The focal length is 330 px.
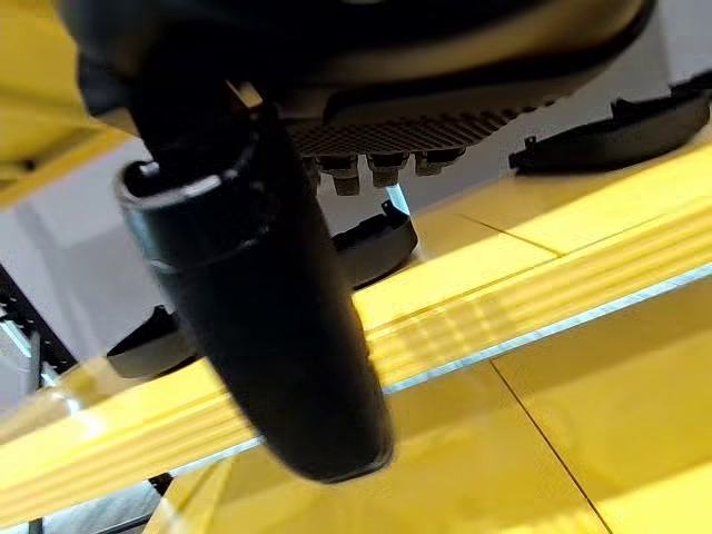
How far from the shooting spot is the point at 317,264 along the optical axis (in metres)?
0.063

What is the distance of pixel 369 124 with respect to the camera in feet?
0.212

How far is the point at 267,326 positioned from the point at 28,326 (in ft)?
3.687

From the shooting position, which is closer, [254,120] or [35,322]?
[254,120]

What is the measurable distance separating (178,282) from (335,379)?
3.5 centimetres

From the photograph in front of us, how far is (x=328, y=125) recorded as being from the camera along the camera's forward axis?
65 millimetres

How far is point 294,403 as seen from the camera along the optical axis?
0.223ft

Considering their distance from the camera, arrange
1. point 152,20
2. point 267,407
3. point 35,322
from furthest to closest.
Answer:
point 35,322 → point 267,407 → point 152,20

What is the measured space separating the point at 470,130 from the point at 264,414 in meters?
0.073

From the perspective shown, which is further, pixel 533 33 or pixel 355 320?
pixel 355 320

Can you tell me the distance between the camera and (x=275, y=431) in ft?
0.234

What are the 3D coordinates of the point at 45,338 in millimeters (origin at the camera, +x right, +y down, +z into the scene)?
(-785, 162, 838)

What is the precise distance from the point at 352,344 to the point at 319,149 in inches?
1.76

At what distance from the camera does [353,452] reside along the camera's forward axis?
3.07 inches

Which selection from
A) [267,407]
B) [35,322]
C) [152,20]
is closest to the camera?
[152,20]

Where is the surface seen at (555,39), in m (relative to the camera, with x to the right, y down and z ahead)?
(0.028, -0.033, 0.046)

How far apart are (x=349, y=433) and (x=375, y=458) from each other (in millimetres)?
13

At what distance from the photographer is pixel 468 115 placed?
0.064 m

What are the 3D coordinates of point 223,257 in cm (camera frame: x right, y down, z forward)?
(-2.1, -0.3, 5.4)

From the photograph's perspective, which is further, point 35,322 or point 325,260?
point 35,322

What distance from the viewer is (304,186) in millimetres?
61

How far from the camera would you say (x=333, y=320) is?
0.221 feet
